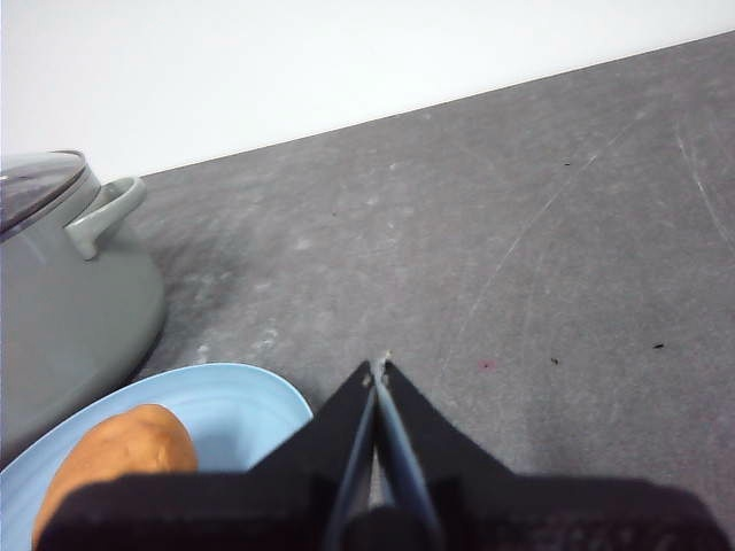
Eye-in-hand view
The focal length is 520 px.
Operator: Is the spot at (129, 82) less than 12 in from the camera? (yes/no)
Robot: No
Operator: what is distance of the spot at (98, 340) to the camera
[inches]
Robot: 12.9 in
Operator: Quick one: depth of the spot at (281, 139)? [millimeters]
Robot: 771 mm
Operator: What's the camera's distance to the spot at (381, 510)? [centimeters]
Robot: 7.0 cm
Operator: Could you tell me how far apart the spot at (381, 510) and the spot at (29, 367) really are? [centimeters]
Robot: 30.2 cm
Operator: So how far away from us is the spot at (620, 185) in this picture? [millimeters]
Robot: 409 mm
